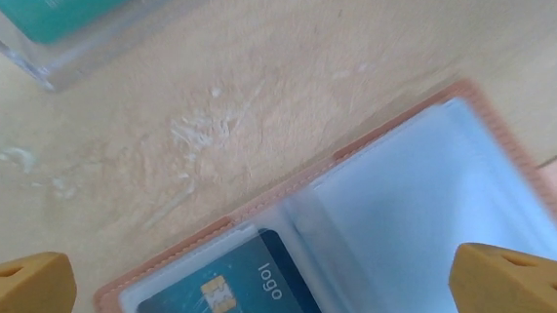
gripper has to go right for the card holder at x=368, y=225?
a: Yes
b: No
a

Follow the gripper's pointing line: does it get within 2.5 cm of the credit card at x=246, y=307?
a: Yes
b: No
b

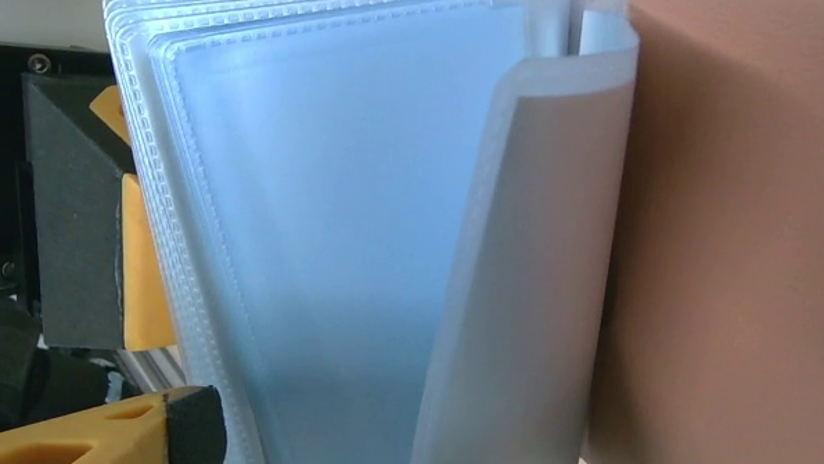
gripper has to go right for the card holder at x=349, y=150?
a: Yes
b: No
b

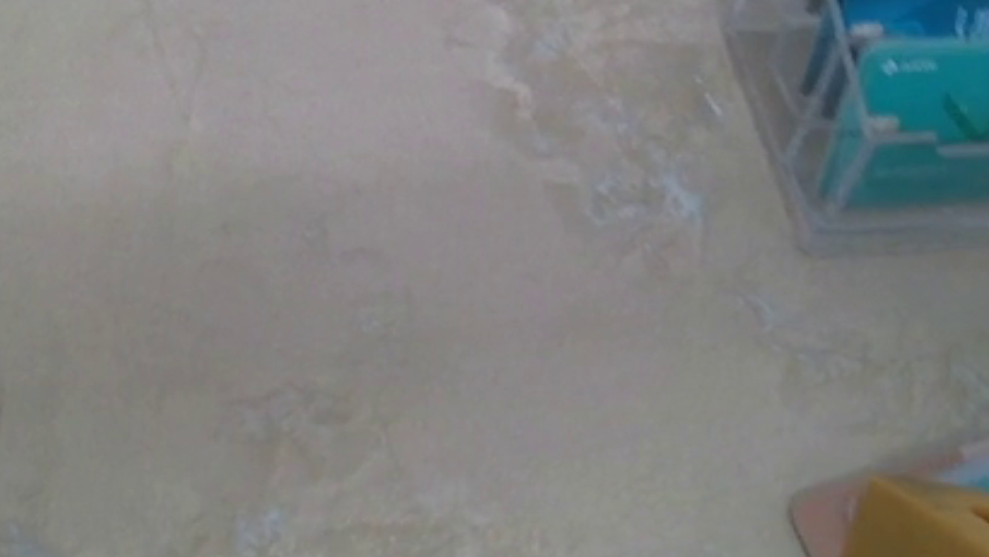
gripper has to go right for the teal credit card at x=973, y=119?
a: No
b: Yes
b

